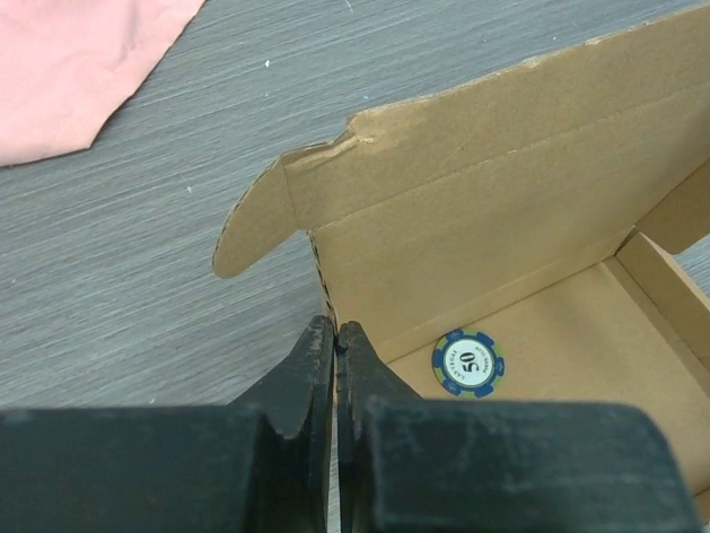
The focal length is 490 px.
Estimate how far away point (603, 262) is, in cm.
29.8
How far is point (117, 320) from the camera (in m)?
0.283
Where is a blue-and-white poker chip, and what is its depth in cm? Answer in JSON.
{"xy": [466, 356], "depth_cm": 27.6}
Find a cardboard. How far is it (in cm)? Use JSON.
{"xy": [496, 206], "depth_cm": 16.9}
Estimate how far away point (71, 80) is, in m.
0.318
